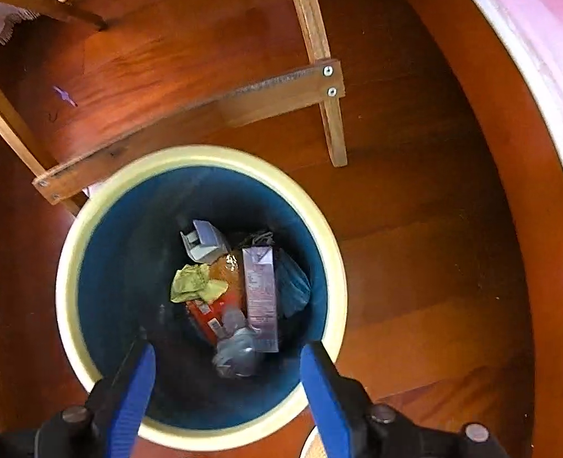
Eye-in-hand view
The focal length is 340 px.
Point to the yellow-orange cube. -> I'd need a view that shows the yellow-orange cube, and this one doesn't.
If I'm looking through this camera, how far away is the cream-rimmed blue trash bin at (72, 267)? -> 24.3 cm
Give the depth of the wooden floor at (419, 223) relative to the camera. -> 45.7 cm
